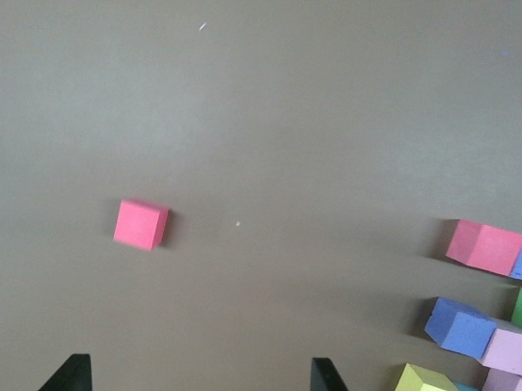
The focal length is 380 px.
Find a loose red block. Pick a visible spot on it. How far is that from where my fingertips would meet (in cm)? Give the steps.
Where the fingertips would meet: pixel (201, 377), depth ≈ 16.4 cm
Loose red block: pixel (141, 224), depth ≈ 54.5 cm
Forward = object depth - fingertip depth = 54.5 - 16.4 = 38.1 cm
Right of the fingertips ≈ -11.1 cm
Down from the fingertips ≈ -7.9 cm
Distance = √(forward² + right² + down²) = √(38.1² + (-11.1)² + (-7.9)²) = 40.5 cm
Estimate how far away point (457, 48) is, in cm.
52.0
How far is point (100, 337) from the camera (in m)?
0.648
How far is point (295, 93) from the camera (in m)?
0.549
